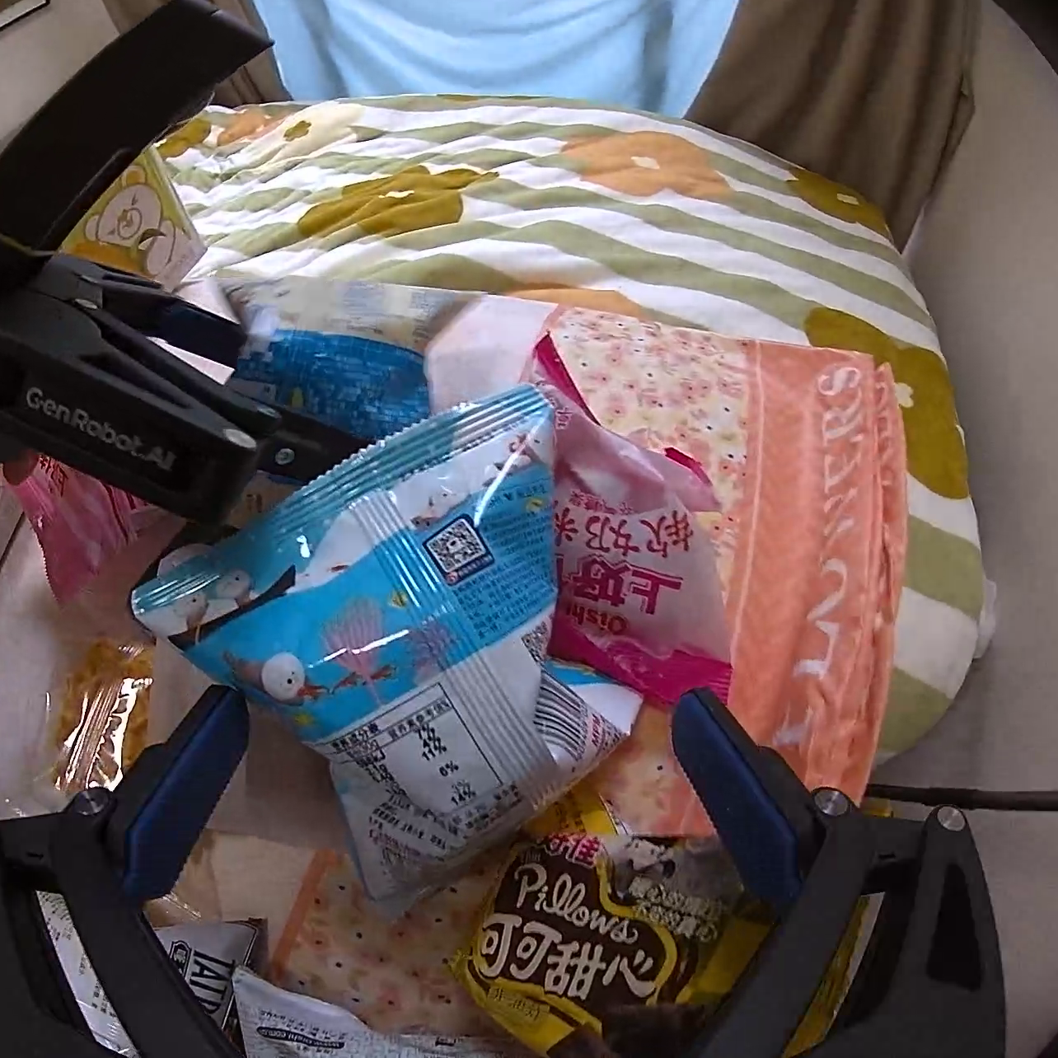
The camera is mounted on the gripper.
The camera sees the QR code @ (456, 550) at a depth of 11.1 cm.
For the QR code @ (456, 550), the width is 1.2 cm.
